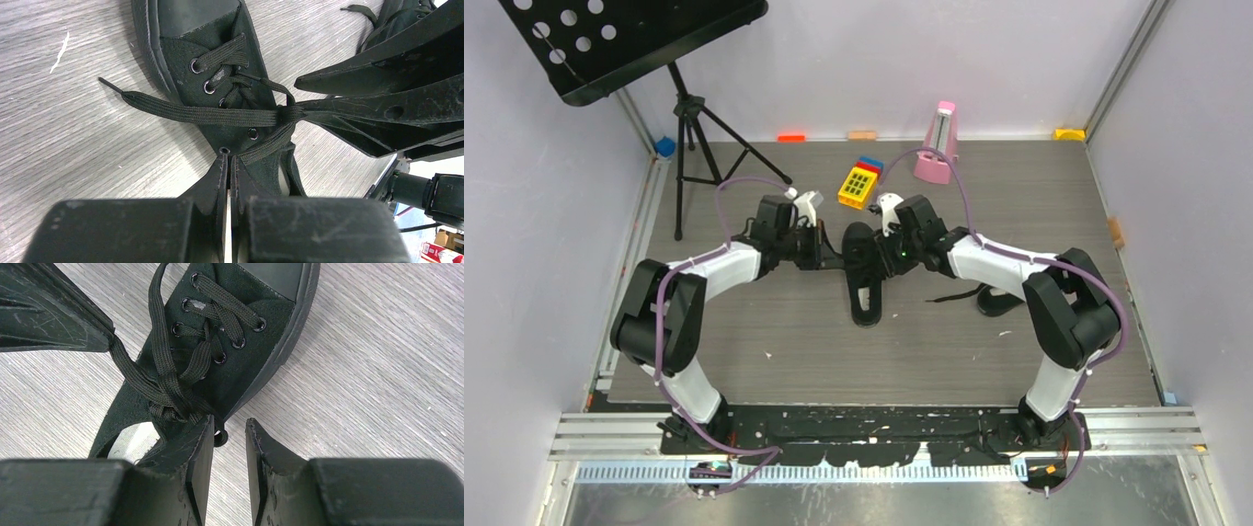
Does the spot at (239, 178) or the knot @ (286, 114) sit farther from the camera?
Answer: The knot @ (286, 114).
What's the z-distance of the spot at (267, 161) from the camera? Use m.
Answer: Approximately 0.18 m.
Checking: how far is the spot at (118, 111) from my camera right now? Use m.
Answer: Approximately 0.16 m.
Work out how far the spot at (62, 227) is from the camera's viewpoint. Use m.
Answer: Approximately 0.03 m.
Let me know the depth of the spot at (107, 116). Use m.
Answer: Approximately 0.16 m.
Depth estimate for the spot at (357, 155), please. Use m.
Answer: Approximately 0.40 m.
